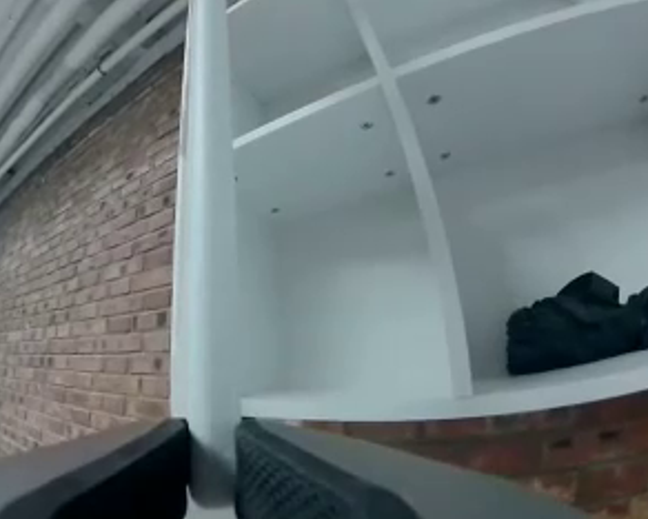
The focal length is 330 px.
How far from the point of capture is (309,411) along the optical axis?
27.2 cm

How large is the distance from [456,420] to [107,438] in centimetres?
55.1

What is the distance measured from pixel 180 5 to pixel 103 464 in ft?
4.549

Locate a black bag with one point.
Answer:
[600, 322]

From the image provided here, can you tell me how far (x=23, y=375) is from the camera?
1.019 meters

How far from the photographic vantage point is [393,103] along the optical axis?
33.6 cm

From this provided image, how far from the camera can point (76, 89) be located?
112.3 cm

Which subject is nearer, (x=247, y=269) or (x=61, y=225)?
(x=247, y=269)

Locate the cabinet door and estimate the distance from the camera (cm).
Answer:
(198, 140), 12.3 cm

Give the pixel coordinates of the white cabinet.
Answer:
(560, 116)

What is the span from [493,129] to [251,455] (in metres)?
0.487

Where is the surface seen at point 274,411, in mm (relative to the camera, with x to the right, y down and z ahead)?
(-38, 134, 283)

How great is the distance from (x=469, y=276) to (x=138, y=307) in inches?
31.53

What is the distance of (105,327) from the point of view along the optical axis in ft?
2.854

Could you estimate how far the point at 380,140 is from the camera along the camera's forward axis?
0.439m

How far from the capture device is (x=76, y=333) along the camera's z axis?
0.925m

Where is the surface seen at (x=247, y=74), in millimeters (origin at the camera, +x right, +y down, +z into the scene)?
(-140, -389, 639)

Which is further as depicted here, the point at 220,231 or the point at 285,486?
the point at 220,231

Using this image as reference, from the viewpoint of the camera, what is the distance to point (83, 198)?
113.5 centimetres

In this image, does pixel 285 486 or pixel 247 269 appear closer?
pixel 285 486
